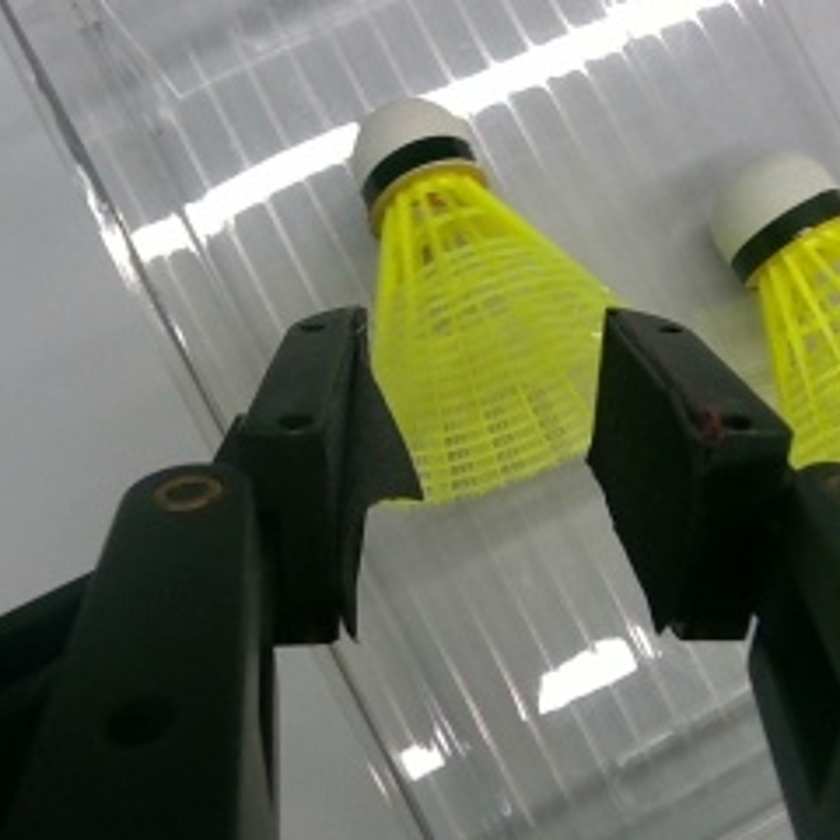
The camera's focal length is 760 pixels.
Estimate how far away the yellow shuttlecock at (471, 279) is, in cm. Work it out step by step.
True span ≈ 8.5 cm
Opposite edges: (402, 103), (546, 468)
Span in pixels = √((546 − 402)² + (468 − 103)²) = 392 px
Depth = focal length × true span / span in pixels = 760 × 8.5 / 392 = 16.5 cm
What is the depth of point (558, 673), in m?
0.177
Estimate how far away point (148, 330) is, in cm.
17.5
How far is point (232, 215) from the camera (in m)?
0.177
